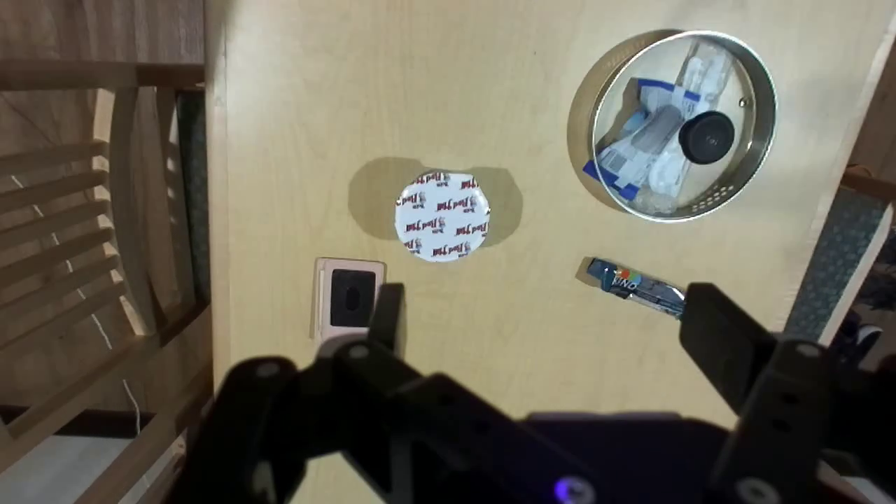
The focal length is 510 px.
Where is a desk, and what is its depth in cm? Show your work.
Pixel: (308, 104)
Edges: (213, 213), (825, 213)
Size in the image = 825 - 213 = 612 px
Physical size ≈ 73.4 cm
Distance from the camera = focal length × physical size / size in the image = 510 × 73.4 / 612 = 61.2 cm
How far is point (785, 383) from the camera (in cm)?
9.7
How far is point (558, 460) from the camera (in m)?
0.074
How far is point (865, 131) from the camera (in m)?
1.382
